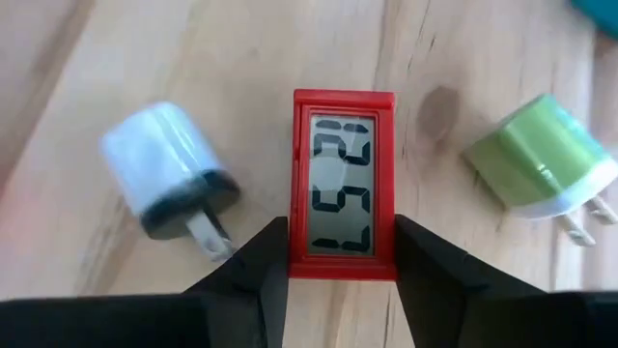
what depth is the red digital display located at (344, 184) at
I need it in inches. Round it.
=> Roughly 4 inches
between the white charger located at (166, 173) and the spot at (510, 247) which is further from camera
=> The spot at (510, 247)
Depth estimate for the spot at (471, 118), please. I need it in inches. Round it.
=> Roughly 5 inches
Find the distance between the green charger located at (541, 159) and the camera. I need it in inches. Round it.
=> Roughly 4 inches
